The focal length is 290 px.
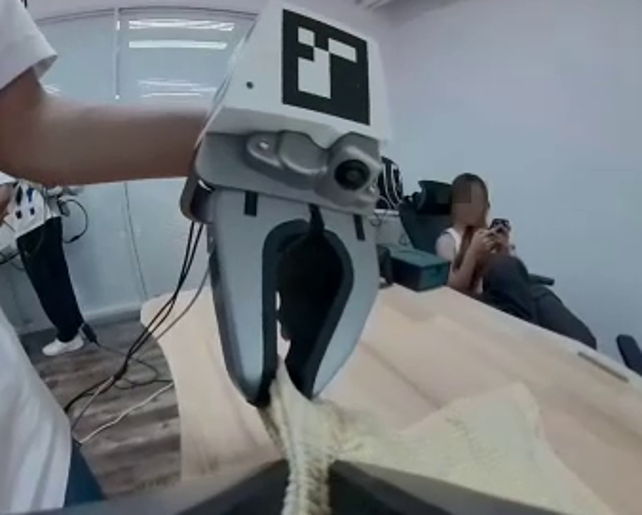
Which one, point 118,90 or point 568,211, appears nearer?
point 568,211

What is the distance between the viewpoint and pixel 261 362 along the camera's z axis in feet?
0.38

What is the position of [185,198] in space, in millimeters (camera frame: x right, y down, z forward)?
(-77, -36, 158)

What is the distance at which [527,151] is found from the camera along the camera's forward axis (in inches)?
67.62

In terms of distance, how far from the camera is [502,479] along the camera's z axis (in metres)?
0.20

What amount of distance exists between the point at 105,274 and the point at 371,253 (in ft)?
8.36

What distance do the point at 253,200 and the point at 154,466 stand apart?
50.69 inches

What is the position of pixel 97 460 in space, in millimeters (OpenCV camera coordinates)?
(-975, 825, 826)

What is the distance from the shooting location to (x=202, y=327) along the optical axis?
496 mm

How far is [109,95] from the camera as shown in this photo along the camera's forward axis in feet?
6.50

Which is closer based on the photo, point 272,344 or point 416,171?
point 272,344

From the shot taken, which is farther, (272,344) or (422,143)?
(422,143)

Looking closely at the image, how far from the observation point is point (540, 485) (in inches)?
7.25

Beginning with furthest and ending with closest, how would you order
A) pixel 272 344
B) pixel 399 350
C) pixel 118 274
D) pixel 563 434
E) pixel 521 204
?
1. pixel 118 274
2. pixel 521 204
3. pixel 399 350
4. pixel 563 434
5. pixel 272 344

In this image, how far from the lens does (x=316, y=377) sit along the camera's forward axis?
127mm

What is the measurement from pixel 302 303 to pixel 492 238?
1.26m

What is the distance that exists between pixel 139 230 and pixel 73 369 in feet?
3.83

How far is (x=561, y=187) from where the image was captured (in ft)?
5.04

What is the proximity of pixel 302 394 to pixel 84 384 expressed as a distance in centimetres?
190.2

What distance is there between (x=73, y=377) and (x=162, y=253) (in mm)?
1173

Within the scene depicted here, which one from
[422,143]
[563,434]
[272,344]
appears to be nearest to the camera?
[272,344]

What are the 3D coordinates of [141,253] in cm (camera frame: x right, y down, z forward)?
(-145.2, -7.9, 211.7)

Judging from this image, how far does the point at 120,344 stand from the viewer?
5.492 ft
